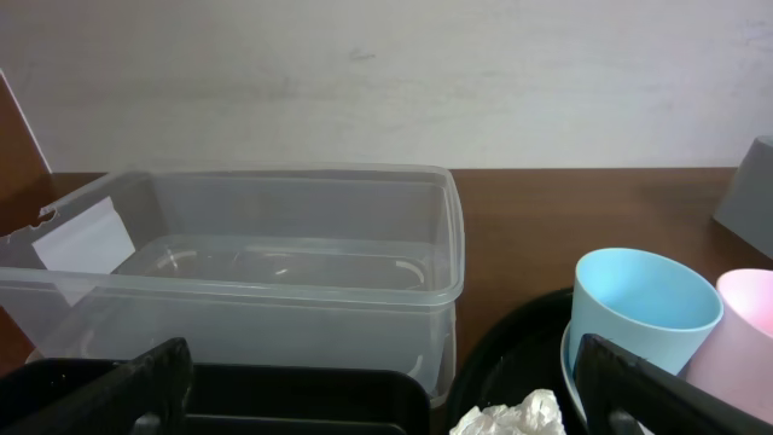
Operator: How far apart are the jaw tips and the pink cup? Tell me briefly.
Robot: Around 24.2cm to the pink cup.
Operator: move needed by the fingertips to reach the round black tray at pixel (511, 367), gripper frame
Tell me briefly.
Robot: 9.4cm right, 15.7cm down and 14.3cm forward.
